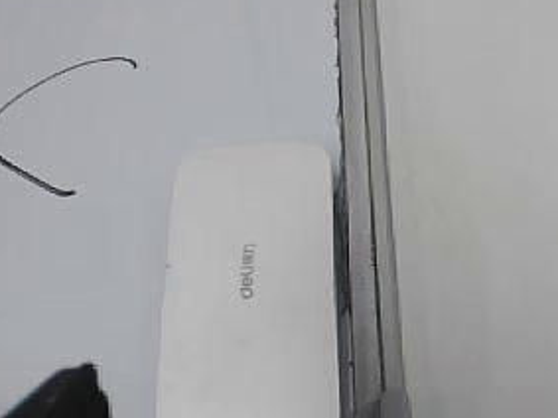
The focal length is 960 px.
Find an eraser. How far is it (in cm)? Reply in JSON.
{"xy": [247, 302], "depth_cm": 33.3}
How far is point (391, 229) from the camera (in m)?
0.385
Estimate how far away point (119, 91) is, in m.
0.439
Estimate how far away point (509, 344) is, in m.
0.356
